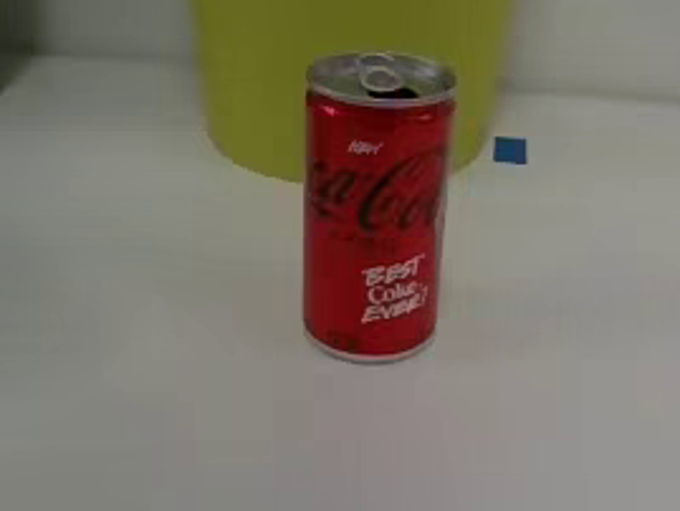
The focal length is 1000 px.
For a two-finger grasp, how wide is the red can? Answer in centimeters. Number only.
4.8
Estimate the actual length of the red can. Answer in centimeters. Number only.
11.1
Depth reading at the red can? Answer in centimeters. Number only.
32.6
